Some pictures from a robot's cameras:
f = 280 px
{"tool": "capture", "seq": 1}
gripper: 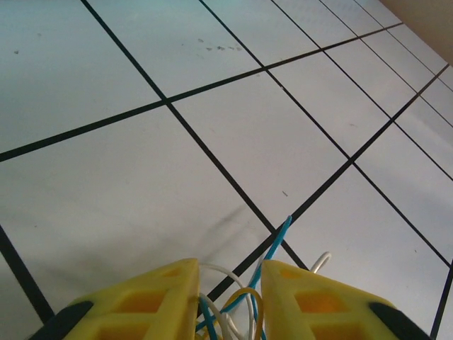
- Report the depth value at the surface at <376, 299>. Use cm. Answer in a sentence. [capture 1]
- The distance from the camera to the surface at <376, 299> is 6.6 cm.
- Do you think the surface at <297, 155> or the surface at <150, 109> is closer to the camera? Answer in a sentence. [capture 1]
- Of the surface at <150, 109> and the surface at <297, 155>, the one nearer the lens is the surface at <150, 109>.
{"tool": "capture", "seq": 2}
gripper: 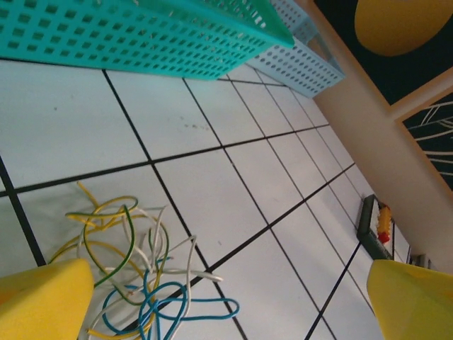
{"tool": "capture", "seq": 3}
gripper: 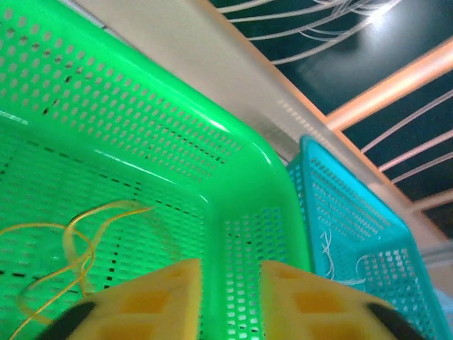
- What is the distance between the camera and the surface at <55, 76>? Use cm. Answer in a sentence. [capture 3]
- Relative to the camera, the surface at <55, 76> sits at a depth of 20.6 cm.
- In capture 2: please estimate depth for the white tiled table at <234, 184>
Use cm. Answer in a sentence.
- From where the picture was taken, the white tiled table at <234, 184> is about 29.3 cm away.
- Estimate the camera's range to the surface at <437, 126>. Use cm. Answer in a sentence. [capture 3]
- The surface at <437, 126> appears at a camera distance of 44.9 cm.
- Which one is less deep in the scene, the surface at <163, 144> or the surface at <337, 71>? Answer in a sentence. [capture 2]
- Between the surface at <163, 144> and the surface at <337, 71>, the one that comes first in depth is the surface at <163, 144>.
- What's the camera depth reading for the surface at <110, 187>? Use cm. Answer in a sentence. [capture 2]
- In camera coordinates, the surface at <110, 187> has a depth of 19.9 cm.
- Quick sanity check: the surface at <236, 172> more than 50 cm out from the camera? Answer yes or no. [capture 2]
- No.
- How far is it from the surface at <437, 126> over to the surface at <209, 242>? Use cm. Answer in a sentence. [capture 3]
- The straight-line distance between the surface at <437, 126> and the surface at <209, 242> is 41.6 cm.
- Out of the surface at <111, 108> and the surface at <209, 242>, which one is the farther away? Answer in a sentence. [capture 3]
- Of the surface at <111, 108> and the surface at <209, 242>, the camera is farther from the surface at <209, 242>.
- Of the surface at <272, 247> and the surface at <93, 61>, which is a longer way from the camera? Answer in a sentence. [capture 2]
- Between the surface at <272, 247> and the surface at <93, 61>, the object deeper in the scene is the surface at <272, 247>.
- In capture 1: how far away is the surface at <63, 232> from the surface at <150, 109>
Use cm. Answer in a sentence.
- The distance separating the surface at <150, 109> and the surface at <63, 232> is roughly 8.0 cm.
